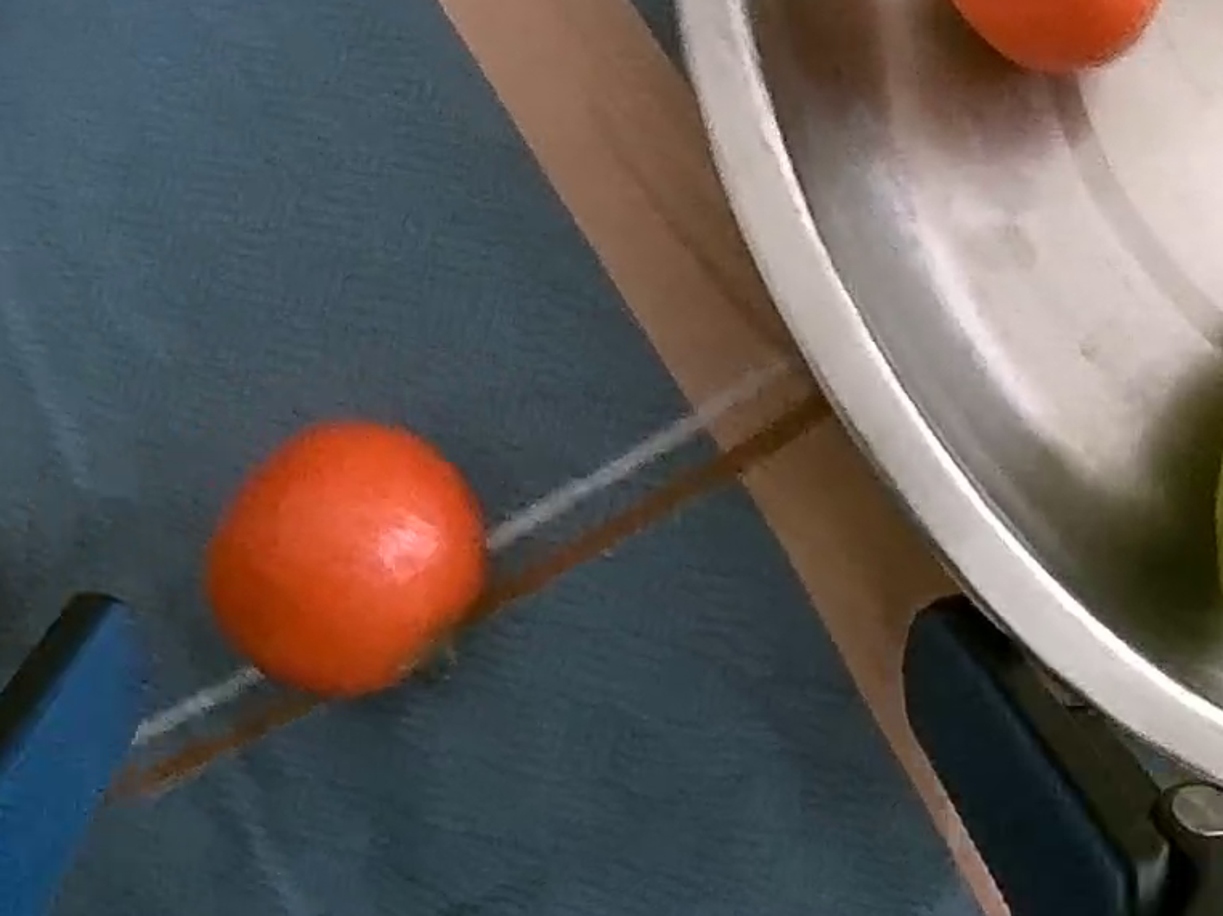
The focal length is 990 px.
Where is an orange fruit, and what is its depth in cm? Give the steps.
Location: (349, 551)
Opposite edges: (256, 470), (431, 644)
Size in the image = √((431 − 256)² + (644 − 470)²) = 247 px
True size ≈ 3.0 cm
Distance from the camera = focal length × true size / size in the image = 990 × 3.0 / 247 = 12.0 cm
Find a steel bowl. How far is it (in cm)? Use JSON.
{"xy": [1036, 283], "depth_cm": 13.2}
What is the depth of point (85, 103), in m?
0.17
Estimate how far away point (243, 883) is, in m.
0.13
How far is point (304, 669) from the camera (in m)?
0.12
